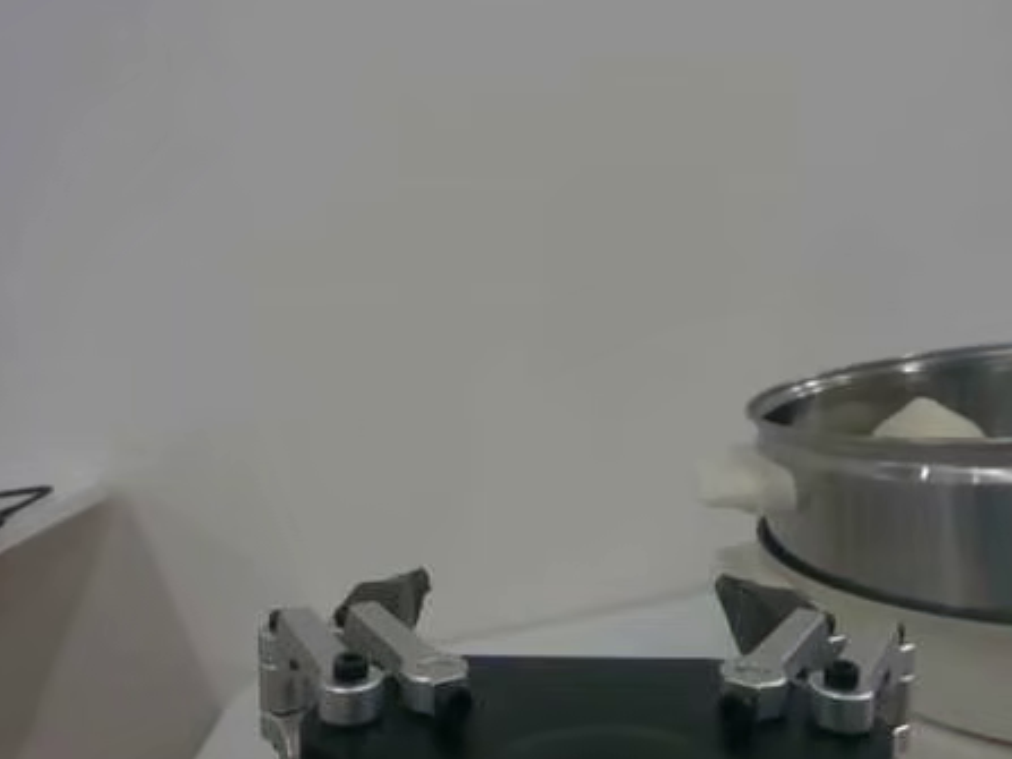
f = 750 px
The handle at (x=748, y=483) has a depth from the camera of 37.6 centimeters.
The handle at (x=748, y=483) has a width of 5.0 centimeters.
